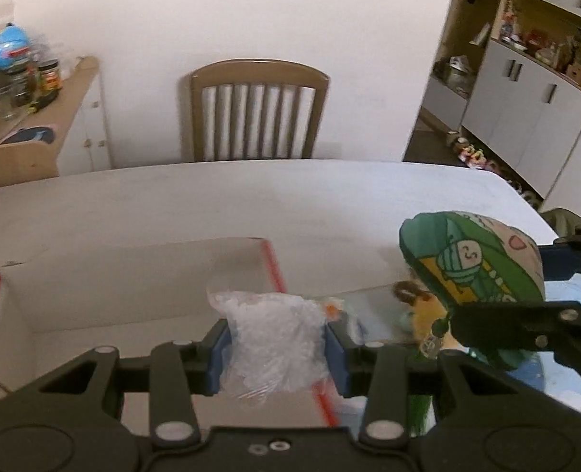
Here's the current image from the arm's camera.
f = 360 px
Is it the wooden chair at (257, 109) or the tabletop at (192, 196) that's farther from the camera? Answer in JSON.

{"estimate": "wooden chair"}

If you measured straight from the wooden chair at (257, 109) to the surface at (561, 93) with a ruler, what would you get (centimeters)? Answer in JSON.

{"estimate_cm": 190.3}

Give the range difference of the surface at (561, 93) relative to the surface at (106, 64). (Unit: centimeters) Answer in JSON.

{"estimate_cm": 67.8}

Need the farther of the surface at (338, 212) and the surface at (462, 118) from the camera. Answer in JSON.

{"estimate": "surface at (462, 118)"}

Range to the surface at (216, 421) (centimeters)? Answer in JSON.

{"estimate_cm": 29.7}

